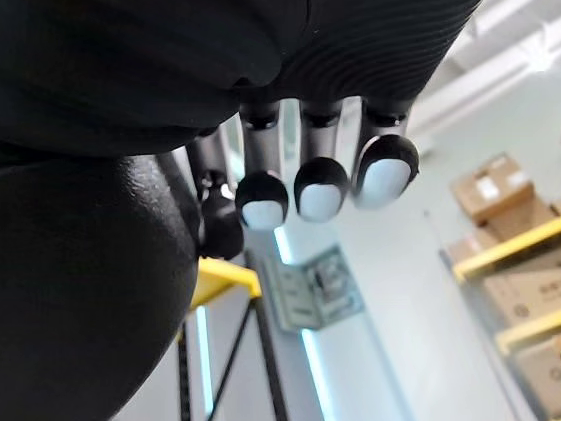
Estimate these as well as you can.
Prompt: Can you tell if the surface at 92,316 is more than 4.8 inches away from the camera?
Response: no

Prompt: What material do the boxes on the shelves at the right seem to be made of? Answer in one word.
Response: Cardboard

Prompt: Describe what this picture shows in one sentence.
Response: A black robotic hand with pale-tipped fingers fills the upper left of a tilted view of a bright indoor space with yellow-edged shelves of brown boxes and a ceiling fixture.

Prompt: Distance of the surface at 108,178 relative to the spot near 59,298? [inches]
Response: 1.2 inches

Prompt: Compute the depth of the spot near 59,298 in camera coordinates. [inches]
Response: 2.7 inches.

Prompt: How far does the surface at 108,178 lie from the point of view of this shot? [inches]
Response: Approximately 3.0 inches.

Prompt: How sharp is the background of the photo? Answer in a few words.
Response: Blurry and out of focus

